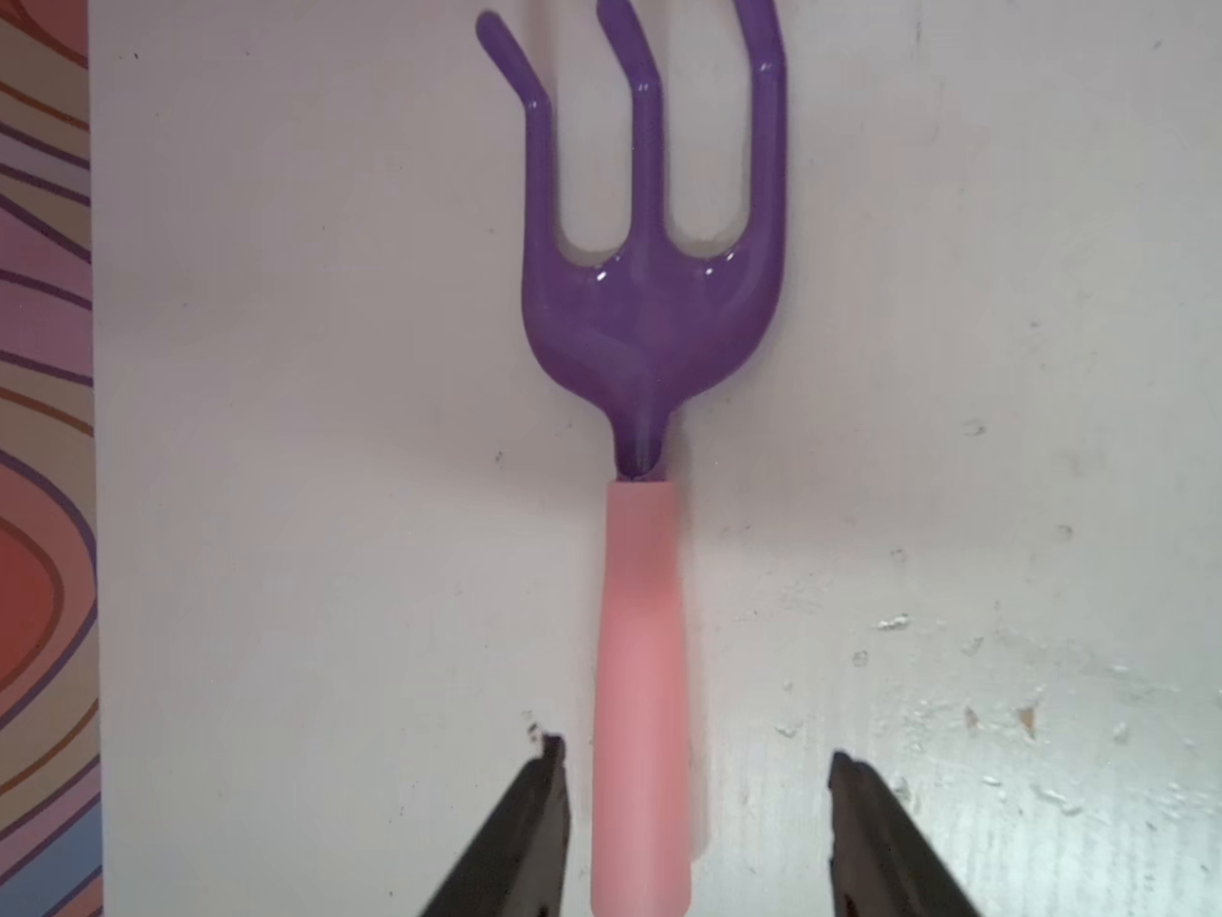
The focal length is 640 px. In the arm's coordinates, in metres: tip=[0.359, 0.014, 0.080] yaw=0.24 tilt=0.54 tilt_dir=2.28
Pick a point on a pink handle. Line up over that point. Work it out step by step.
Pink handle: pixel (640, 705)
Going straight down, the gripper lands at: (761, 649)
Error right in the picture ≈ -0.027 m
Error up in the picture ≈ -0.010 m
Picture right, in the arm's axes = (cos(yaw), sin(yaw)) = (cos(0.24), sin(0.24)) = (0.971, 0.238)
Picture up, in the arm's axes = (-sin(yaw), cos(yaw)) = (-0.238, 0.971)
Move = error right × picture right + error up × picture up = -0.027 × (0.971, 0.238) + (-0.010) × (-0.238, 0.971) = (-0.024, -0.016) m
Target = tip + move = (0.359, 0.014) + (-0.024, -0.016) = (0.335, -0.002) m
Length of the move = √((-0.024)² + (-0.016)²) = 0.029 m
Lined up to begin with (within 0.02 m)? 0.029 ≥ 0.02, so no
